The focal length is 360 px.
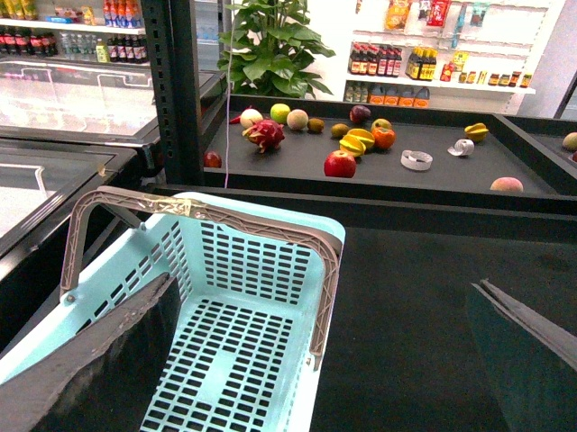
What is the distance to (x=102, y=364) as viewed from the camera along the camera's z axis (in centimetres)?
6.7

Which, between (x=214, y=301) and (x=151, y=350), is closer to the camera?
(x=151, y=350)

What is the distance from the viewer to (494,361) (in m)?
0.089

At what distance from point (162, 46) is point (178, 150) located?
0.221 metres

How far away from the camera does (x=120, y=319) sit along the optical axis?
76 millimetres

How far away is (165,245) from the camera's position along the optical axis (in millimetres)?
540

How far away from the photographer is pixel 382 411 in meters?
0.509

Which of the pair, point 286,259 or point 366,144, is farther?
point 366,144

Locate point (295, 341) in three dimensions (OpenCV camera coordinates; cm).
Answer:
(1.2, 19.9, 59.3)

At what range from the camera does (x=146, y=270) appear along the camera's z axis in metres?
0.501

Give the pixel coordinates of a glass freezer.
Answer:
(73, 99)

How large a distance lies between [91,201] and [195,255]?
0.266 metres

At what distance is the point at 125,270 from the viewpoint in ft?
1.506

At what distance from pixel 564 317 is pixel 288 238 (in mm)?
665

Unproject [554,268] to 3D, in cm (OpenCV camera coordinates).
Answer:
(60.3, 10.8, 80.6)

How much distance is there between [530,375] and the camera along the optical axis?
0.078m

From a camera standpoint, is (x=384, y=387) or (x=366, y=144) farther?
(x=366, y=144)

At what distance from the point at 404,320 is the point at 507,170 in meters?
0.893
